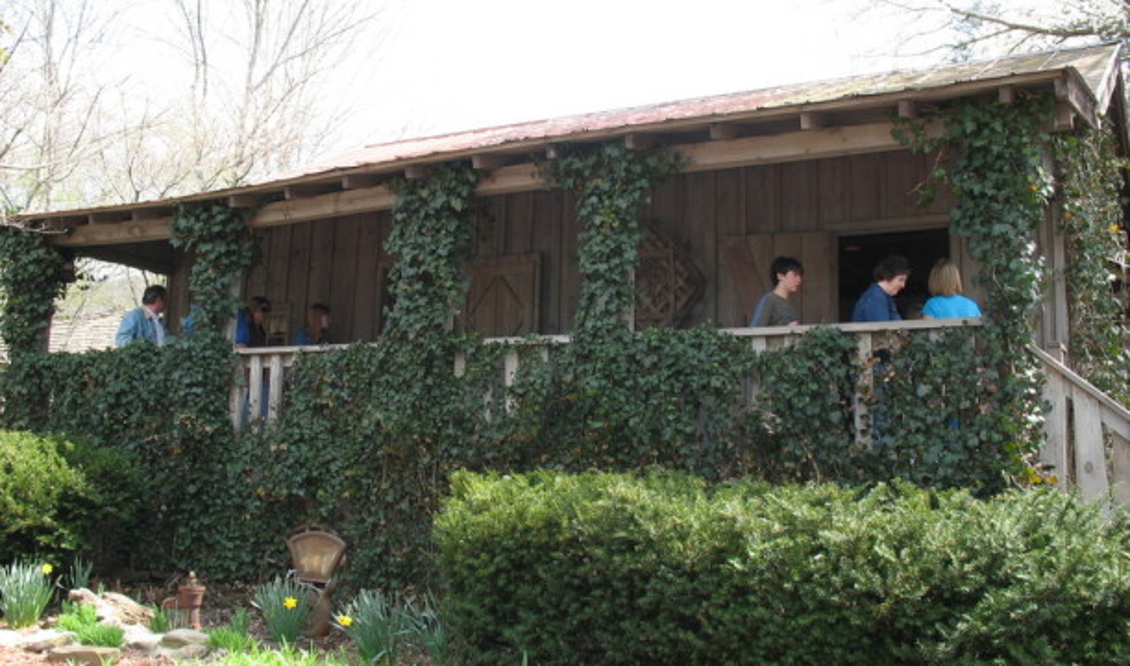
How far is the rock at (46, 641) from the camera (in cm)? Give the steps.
Edge pixels: (21, 648), (71, 632)
True size ≈ 34.5 cm
Size in pixels = √((71 - 21)² + (648 - 632)²) = 52 px
Focal length ≈ 980 px
Distance = focal length × true size / size in pixels = 980 × 34.5 / 52 = 650.2 cm
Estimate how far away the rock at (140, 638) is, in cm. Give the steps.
Edge pixels: (123, 636), (161, 636)
True size ≈ 25.4 cm
Size in pixels = 161 - 123 = 38 px
Distance = focal length × true size / size in pixels = 980 × 25.4 / 38 = 655.1 cm
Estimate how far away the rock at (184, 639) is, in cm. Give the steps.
Edge pixels: (160, 641), (207, 636)
True size ≈ 32.0 cm
Size in pixels = √((207 - 160)² + (641 - 636)²) = 47 px
Distance = focal length × true size / size in pixels = 980 × 32.0 / 47 = 667.2 cm
